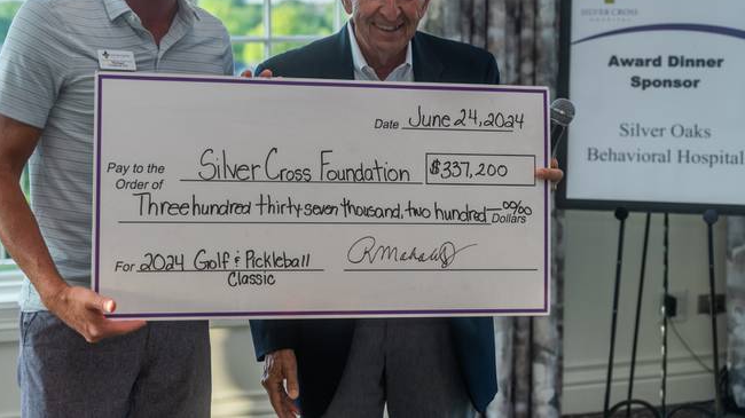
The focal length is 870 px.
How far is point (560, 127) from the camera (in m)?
1.569
